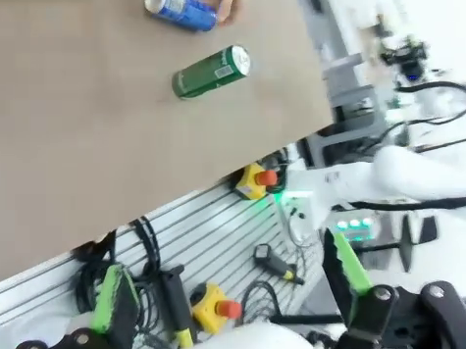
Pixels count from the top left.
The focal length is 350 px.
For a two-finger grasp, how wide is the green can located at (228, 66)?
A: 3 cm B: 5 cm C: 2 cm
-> B: 5 cm
